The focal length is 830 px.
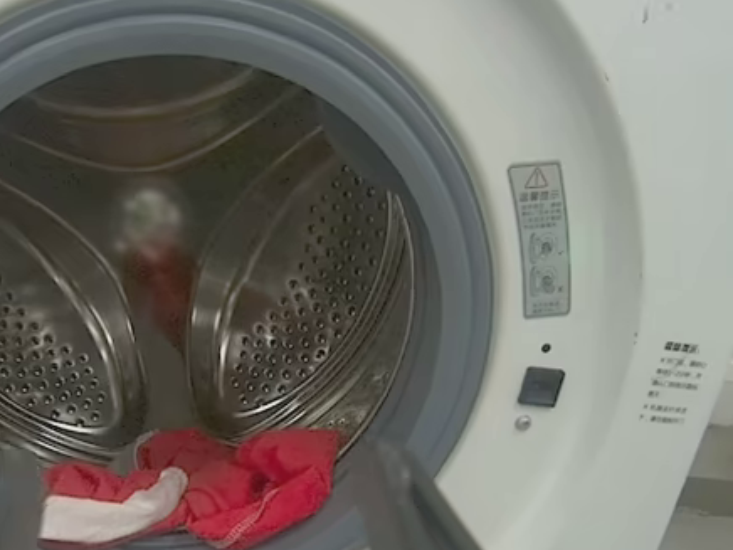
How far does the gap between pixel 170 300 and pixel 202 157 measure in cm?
15.1

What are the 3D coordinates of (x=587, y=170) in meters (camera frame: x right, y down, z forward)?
(0.105, -0.050, 0.436)

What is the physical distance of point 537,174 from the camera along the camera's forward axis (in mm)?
432

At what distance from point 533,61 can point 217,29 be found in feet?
0.484

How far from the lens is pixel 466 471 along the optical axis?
0.476 meters

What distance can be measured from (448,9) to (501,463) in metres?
0.243

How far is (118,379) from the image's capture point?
2.584ft

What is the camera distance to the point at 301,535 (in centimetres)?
47.6

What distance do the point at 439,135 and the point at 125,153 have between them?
0.373 m

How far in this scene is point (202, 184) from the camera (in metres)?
0.731

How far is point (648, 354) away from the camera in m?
0.460

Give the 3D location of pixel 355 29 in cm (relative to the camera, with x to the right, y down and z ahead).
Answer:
(-0.6, -11.0, 38.8)

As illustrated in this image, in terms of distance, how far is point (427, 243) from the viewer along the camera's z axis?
0.439 m

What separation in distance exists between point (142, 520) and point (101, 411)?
12.37 inches

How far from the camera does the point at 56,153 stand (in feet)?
2.183

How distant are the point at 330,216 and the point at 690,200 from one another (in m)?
0.316

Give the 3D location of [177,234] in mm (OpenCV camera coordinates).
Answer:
(-176, -37, 759)

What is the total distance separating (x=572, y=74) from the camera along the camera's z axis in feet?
1.361
